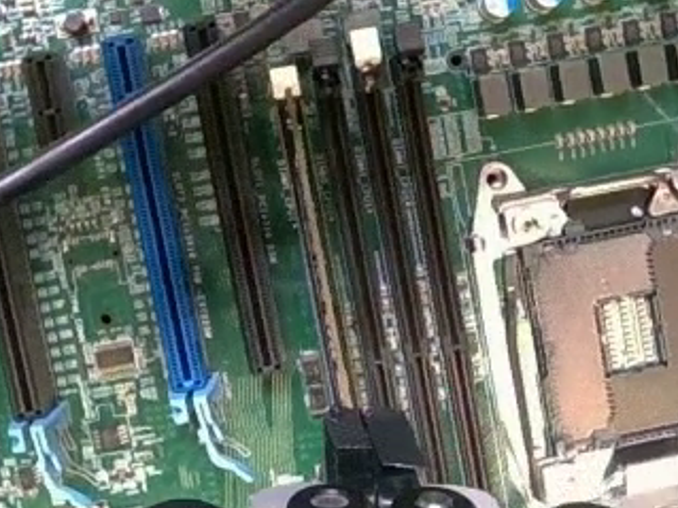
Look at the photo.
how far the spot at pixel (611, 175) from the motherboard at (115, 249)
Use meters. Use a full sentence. Taking depth into account, the spot at pixel (611, 175) and the motherboard at (115, 249) are 0.131 m apart.
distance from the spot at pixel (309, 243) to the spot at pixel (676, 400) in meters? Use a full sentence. The real-world distance between the spot at pixel (309, 243) and the spot at pixel (676, 400) is approximately 0.107 m.
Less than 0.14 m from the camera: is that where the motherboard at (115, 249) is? no
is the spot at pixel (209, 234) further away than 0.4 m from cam no
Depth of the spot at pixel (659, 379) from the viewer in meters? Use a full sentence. Looking through the camera, the spot at pixel (659, 379) is about 0.229 m away.
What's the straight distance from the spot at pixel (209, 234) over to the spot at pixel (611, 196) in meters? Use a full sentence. Going straight from the spot at pixel (209, 234) to the spot at pixel (611, 196) covers 0.106 m.
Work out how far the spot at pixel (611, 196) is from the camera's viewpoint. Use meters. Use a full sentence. Measured from the camera, the spot at pixel (611, 196) is 0.222 m away.
